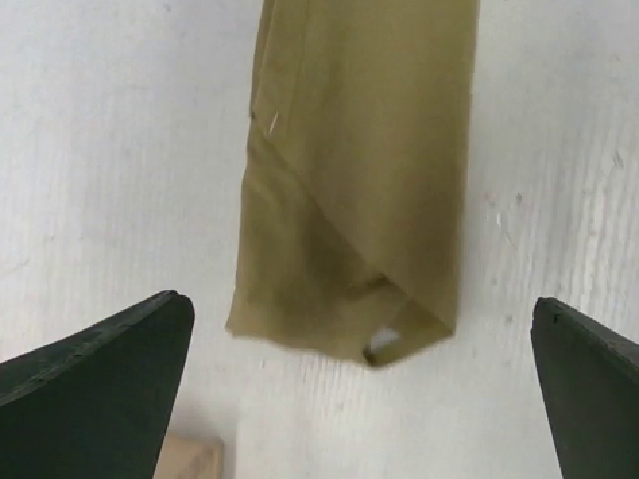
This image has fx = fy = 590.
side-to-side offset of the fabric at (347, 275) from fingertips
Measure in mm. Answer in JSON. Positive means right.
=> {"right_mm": -9}
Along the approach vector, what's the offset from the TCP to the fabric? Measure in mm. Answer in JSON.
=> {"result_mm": 62}
